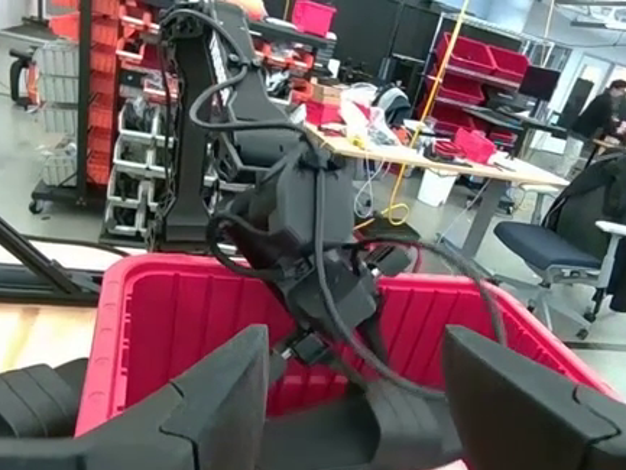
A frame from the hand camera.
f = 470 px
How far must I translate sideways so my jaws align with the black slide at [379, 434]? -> Something like 6cm right.
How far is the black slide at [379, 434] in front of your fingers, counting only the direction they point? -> It's 27cm.
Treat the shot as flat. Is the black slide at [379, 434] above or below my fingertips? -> In the shot, the black slide at [379, 434] is below the fingertips.
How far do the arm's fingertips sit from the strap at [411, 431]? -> My estimate: 36cm.
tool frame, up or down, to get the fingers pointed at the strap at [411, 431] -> The gripper should go down.
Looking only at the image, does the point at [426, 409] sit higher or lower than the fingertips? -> The point at [426, 409] is lower in the image.
